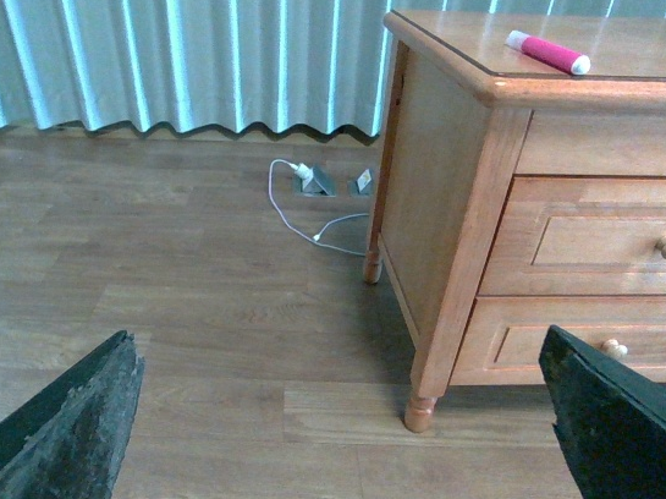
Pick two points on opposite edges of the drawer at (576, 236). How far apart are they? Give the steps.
Real span ≈ 17.9 cm
Opposite edges: (496, 236), (662, 236)
Span in the image = 662 − 496 = 166 px
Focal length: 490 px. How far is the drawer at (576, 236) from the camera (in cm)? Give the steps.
Distance = focal length × real span ÷ span in the image = 490 × 17.9 ÷ 166 = 52.8 cm
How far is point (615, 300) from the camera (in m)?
0.554
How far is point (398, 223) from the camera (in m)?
0.778
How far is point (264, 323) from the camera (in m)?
0.903
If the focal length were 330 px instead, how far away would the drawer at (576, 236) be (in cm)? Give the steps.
Distance = focal length × real span ÷ span in the image = 330 × 17.9 ÷ 166 = 35.6 cm
